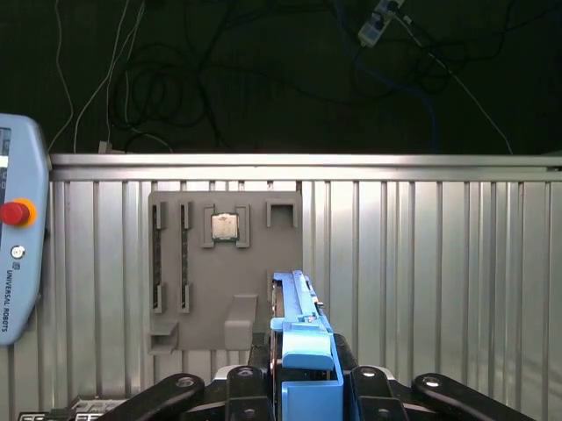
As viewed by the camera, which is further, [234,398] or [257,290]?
[257,290]

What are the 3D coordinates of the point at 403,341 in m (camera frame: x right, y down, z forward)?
(0.174, 0.181, 0.492)

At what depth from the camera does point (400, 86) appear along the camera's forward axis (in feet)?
4.357

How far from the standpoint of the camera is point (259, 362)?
0.126 meters

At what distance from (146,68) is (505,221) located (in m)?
1.284

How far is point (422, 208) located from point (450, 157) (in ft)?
0.265

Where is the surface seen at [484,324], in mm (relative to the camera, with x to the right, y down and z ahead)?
(293, 159, 496)

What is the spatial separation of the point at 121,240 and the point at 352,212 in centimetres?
32.3

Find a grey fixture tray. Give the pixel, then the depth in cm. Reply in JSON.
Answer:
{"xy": [198, 290], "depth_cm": 47.1}

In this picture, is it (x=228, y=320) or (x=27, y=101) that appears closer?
(x=228, y=320)

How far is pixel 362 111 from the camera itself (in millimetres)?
1327

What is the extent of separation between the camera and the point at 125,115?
129.8cm

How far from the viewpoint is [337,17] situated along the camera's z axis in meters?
1.304

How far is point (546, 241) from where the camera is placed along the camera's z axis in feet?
1.637

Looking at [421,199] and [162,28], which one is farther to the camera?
[162,28]

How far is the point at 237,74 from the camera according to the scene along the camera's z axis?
4.278ft

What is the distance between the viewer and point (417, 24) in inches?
51.83

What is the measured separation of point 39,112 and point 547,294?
1.605 metres

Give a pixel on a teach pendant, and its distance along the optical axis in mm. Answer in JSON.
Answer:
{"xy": [18, 264], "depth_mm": 438}
